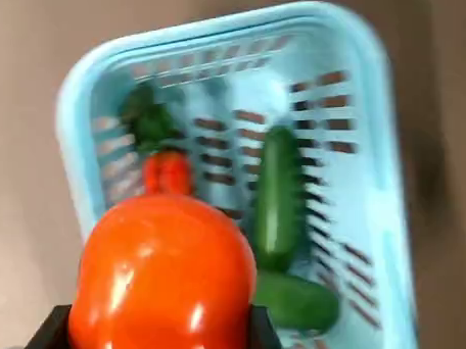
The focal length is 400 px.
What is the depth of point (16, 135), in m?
0.388
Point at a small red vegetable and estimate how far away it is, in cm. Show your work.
Pixel: (166, 169)
Endpoints: (143, 173), (190, 173)
Span in the image = 190 − 143 = 47 px
Real span ≈ 4.3 cm
Depth = focal length × real span ÷ span in the image = 400 × 4.3 ÷ 47 = 36.6 cm
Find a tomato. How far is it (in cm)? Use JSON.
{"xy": [162, 300], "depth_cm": 13.1}
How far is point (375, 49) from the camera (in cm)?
23.7
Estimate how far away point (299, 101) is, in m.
0.349
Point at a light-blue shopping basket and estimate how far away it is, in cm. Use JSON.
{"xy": [76, 106], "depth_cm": 23.7}
